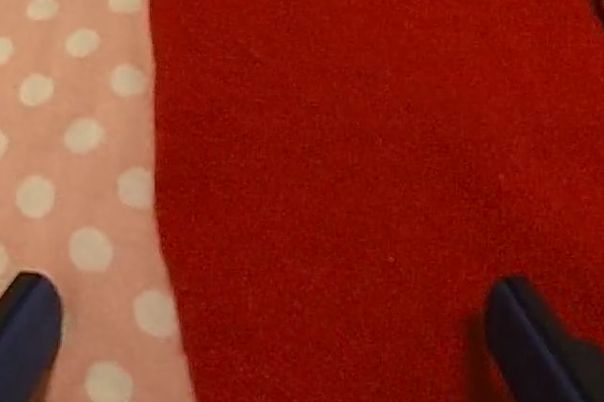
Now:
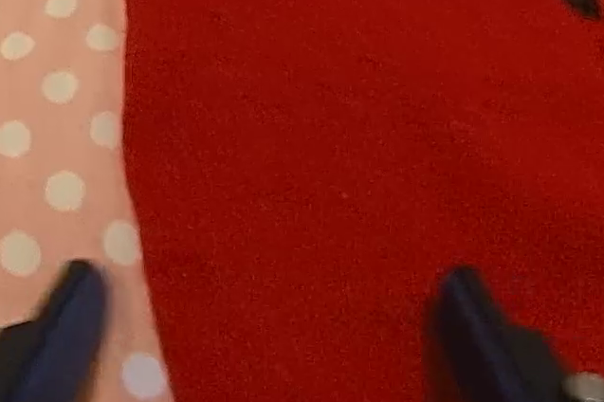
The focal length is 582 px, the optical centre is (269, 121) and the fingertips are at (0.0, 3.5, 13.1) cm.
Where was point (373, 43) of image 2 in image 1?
[411, 82]
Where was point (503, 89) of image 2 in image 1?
[545, 132]
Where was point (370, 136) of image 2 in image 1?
[406, 186]
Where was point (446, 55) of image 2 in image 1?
[487, 95]
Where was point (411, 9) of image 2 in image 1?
[451, 43]
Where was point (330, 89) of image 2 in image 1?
[366, 135]
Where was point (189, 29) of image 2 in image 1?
[219, 70]
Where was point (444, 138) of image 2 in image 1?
[478, 185]
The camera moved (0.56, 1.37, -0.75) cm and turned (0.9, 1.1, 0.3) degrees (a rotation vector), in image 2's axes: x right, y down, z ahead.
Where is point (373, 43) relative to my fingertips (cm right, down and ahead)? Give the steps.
Match in image 1: (411, 82)
Lens distortion: small
With the camera's turn undone = (411, 82) rotated by (-0.9, -1.1, -0.3) degrees = (399, 91)
Disparity in y = 91 - 43 = 48 px
Pixels from centre = 91 - 121 = -30 px
Depth = (focal length * move down - pixels from centre * move ahead) / disparity = (582 * 1.37 - (-30) * (-0.75)) / 48 = (797.34 - 22.5) / 48 = 774.84 / 48 = 16.1 cm
Right of the camera = (x - centre x) * depth / focal length = (373 - 269) * 16.1 / 582 = 2.9 cm
Down from the camera = (y - centre y) * depth / focal length = (43 - 121) * 16.1 / 582 = -2.2 cm
Offset = (right, down, depth) - fingertips = (2.9, -2.2, 16.1) - (0.0, 3.5, 13.1) = (2.9, -5.7, 3.0) cm
Between the fingers? no
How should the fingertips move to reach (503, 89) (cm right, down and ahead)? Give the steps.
Match in image 1: (545, 132)
Lens distortion: noticeable, but triangulation still works here
With the camera's turn undone = (545, 132) rotated by (-0.9, -1.1, -0.3) degrees = (532, 140)
Disparity in y = 140 - 89 = 51 px
Pixels from centre = 140 - 121 = 19 px
Depth = (focal length * move down - pixels from centre * move ahead) / disparity = (582 * 1.37 - 19 * (-0.75)) / 51 = (797.34 - (-14.25)) / 51 = 811.59 / 51 = 15.9 cm
Right of the camera ≈ 6.8 cm
Down from the camera ≈ -0.9 cm
Offset = (right, down, depth) - fingertips = (6.8, -0.9, 15.9) - (0.0, 3.5, 13.1) = (6.8, -4.4, 2.8) cm
Between the fingers? no
